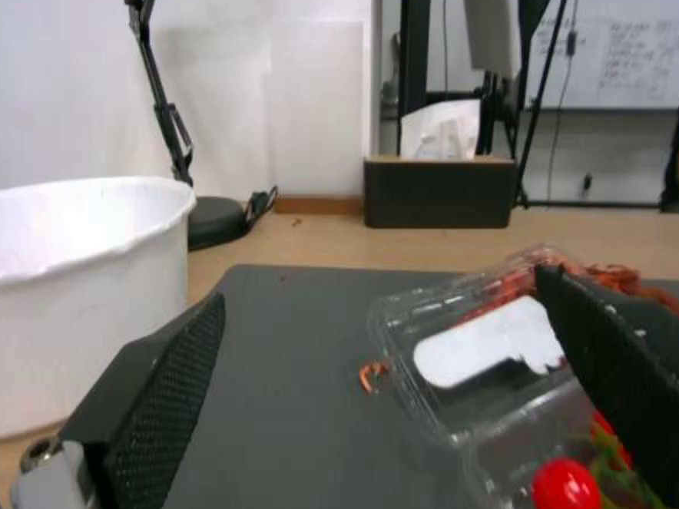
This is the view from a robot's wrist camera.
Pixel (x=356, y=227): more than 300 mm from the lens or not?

yes

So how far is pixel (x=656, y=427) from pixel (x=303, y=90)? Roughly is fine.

591 mm

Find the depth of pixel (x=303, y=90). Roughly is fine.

606 mm

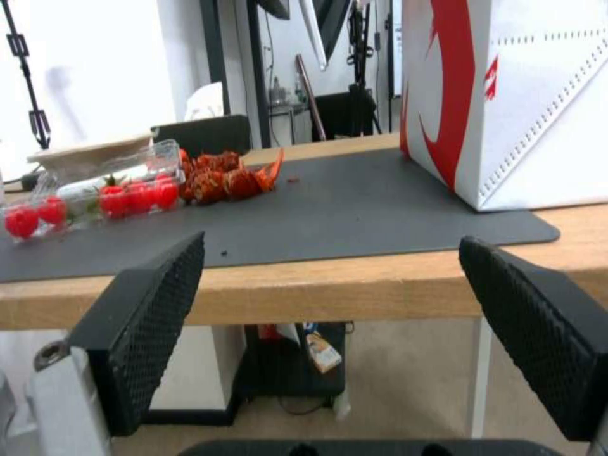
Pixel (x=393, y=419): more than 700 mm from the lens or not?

yes

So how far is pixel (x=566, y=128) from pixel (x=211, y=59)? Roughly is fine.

945 mm

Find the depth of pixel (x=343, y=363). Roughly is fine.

1219 mm

